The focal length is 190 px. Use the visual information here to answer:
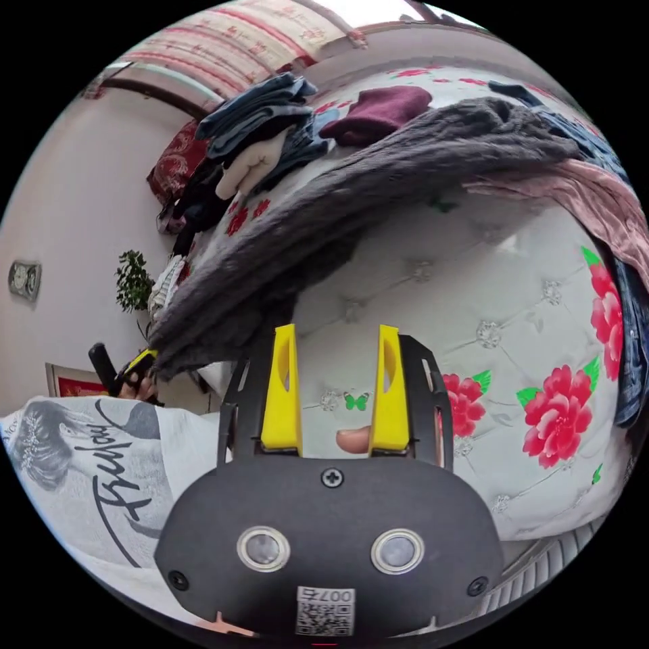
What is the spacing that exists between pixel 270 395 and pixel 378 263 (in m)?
0.26

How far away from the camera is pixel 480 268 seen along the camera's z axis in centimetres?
19.7

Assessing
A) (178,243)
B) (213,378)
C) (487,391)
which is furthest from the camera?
(178,243)

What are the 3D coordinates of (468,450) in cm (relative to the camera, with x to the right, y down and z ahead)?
(17.8, 15.0, 17.2)

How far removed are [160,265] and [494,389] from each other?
6.657 feet

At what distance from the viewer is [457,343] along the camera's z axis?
205mm

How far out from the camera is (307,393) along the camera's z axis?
299mm

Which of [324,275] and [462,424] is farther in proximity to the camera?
[324,275]

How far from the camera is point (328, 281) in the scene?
1.035 feet

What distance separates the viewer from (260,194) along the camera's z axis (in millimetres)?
561

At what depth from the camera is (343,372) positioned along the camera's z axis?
0.28 meters

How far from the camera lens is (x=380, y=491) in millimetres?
40

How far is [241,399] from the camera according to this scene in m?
0.07

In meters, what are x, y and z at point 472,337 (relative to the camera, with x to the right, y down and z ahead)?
(0.181, 0.007, 0.195)

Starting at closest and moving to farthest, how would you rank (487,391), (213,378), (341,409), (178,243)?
(487,391)
(341,409)
(213,378)
(178,243)

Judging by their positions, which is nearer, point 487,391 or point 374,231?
point 487,391

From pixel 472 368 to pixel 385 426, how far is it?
0.20 meters

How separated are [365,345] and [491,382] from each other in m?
0.18

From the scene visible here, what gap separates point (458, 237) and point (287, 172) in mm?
571

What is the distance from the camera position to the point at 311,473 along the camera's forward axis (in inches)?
1.77

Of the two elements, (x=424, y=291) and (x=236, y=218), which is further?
(x=236, y=218)

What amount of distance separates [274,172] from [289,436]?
27.75 inches

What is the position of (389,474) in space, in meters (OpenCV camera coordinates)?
(0.018, 0.040, 0.043)
